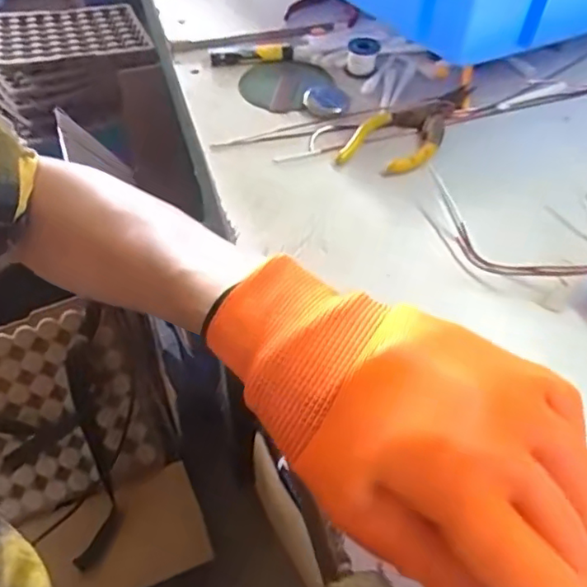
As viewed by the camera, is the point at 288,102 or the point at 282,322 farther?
the point at 288,102

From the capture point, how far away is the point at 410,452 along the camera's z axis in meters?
0.202

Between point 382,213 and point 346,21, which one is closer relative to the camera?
point 382,213

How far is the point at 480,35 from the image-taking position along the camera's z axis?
19.27 inches

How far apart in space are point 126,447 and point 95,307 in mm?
219

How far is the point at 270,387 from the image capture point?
239mm

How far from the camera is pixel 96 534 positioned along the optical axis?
0.855 metres

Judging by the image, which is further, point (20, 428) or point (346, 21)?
point (20, 428)

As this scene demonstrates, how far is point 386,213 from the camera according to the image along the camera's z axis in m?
0.424

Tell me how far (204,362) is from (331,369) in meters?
0.648

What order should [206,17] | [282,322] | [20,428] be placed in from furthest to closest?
[20,428] > [206,17] > [282,322]

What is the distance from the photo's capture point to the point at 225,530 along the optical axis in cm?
98.6

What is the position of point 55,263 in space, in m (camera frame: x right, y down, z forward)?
(-0.152, -0.019, 0.358)

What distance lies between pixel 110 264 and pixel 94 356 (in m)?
0.582

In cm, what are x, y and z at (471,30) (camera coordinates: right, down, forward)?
(14.2, -21.1, 48.9)

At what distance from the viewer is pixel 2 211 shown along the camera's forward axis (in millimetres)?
329

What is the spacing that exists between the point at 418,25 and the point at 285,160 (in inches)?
7.15

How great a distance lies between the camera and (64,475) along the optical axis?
85.6cm

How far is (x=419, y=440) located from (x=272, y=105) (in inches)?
14.82

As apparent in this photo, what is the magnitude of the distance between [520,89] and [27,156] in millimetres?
407

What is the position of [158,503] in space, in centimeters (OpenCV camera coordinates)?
(-21.1, 32.7, 88.5)

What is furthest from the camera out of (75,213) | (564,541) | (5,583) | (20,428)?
(20,428)

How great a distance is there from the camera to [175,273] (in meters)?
0.287
